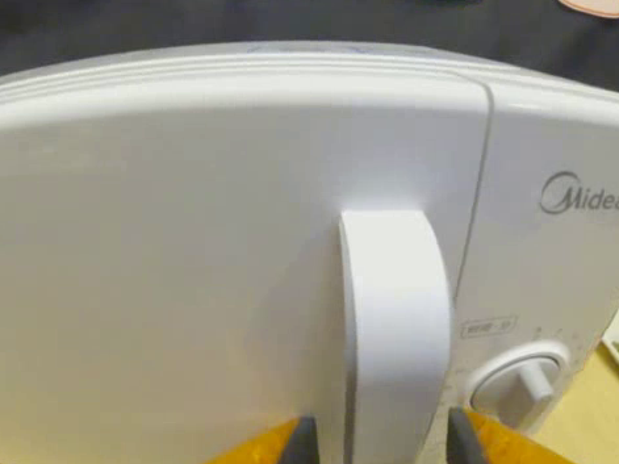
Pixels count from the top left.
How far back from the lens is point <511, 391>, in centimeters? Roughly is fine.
I'd say 13 centimeters.
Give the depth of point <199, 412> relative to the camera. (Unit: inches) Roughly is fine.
Looks like 6 inches.
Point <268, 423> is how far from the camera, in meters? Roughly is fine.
About 0.15 meters.
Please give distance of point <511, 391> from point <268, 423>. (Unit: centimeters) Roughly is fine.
Around 9 centimeters.
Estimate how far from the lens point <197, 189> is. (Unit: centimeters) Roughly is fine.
It's 10 centimeters away.
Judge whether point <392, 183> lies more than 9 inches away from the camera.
No
